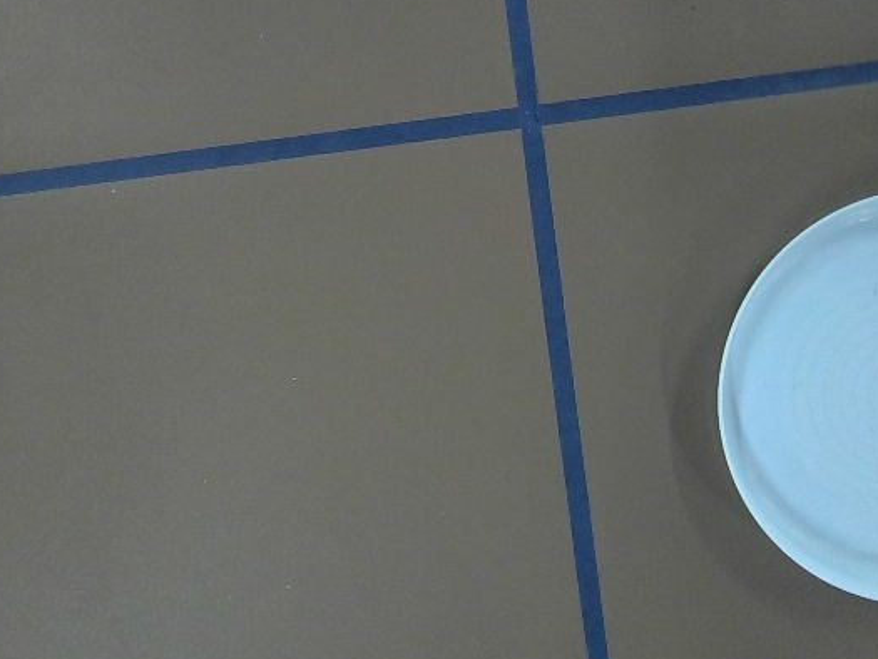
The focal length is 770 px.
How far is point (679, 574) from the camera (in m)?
0.37
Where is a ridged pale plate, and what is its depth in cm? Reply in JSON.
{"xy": [860, 402], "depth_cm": 35.5}
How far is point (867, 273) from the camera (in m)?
0.35
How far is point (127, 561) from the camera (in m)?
0.38
